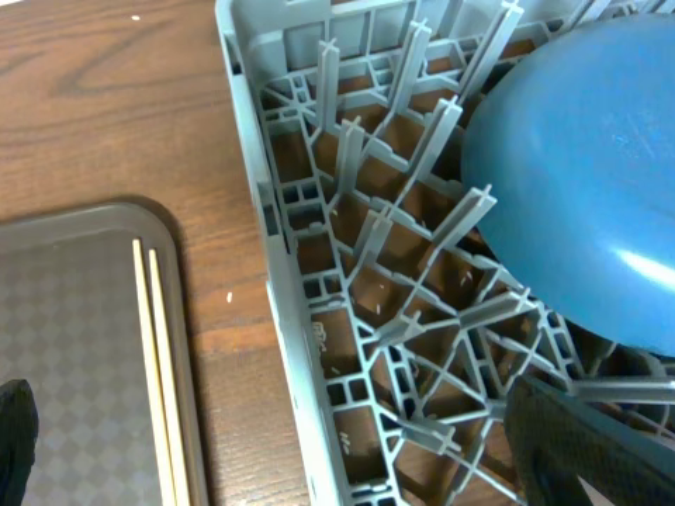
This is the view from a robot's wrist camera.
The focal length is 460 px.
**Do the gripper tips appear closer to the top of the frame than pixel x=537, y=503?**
yes

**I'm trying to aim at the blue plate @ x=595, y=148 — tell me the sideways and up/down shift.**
15.4 centimetres right, then 2.6 centimetres up

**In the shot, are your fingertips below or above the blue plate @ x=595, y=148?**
below

